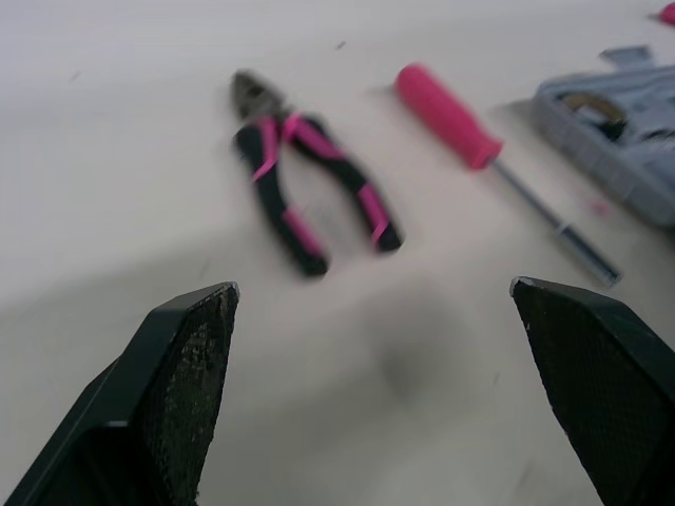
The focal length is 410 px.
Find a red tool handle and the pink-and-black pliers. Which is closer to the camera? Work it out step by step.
Red tool handle: pixel (420, 90), depth ≈ 24.4 cm
Pink-and-black pliers: pixel (272, 121), depth ≈ 20.6 cm
Compare the depths: 20.6 < 24.4
Closer: pink-and-black pliers
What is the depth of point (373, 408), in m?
0.135
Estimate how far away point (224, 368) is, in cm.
9.1
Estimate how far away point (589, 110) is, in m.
0.256
